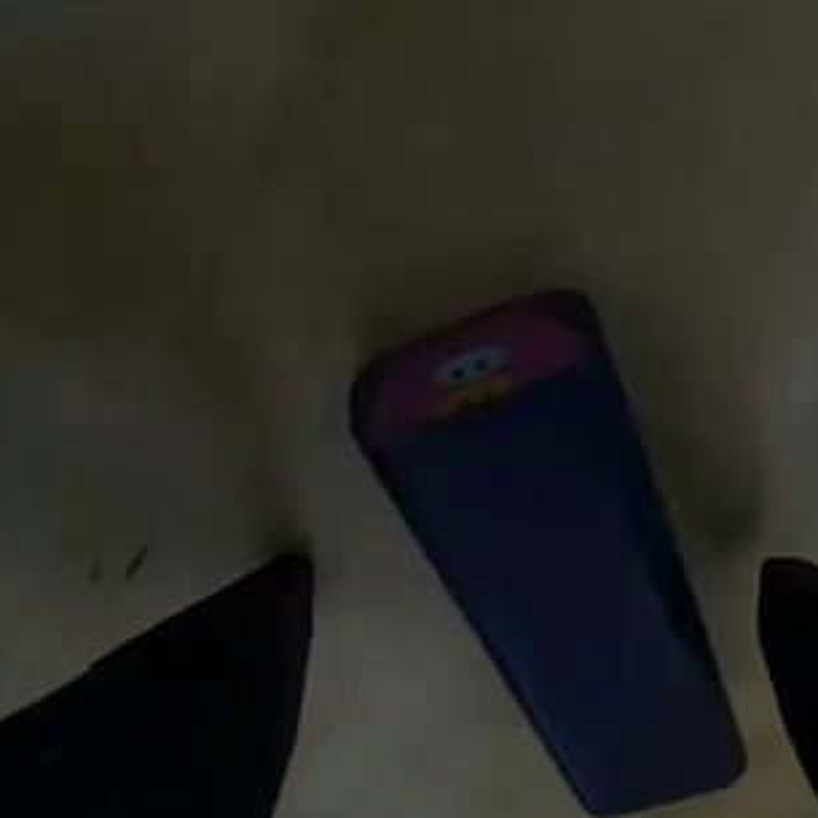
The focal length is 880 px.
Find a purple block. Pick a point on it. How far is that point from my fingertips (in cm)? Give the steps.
Where the fingertips would meet: pixel (538, 588), depth ~ 10.9 cm
Purple block: pixel (543, 543), depth ~ 8.9 cm
Ahead = object depth - fingertip depth = 8.9 - 10.9 = -2.0 cm
Right of the fingertips ~ -0.2 cm
Down from the fingertips ~ -0.8 cm
Straight-line distance = sqrt(ahead**2 + right**2 + down**2) = sqrt((-2.0)**2 + (-0.2)**2 + (-0.8)**2) = 2.2 cm
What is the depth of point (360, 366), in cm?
8.7
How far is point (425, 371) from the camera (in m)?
0.08
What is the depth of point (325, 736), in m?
0.12
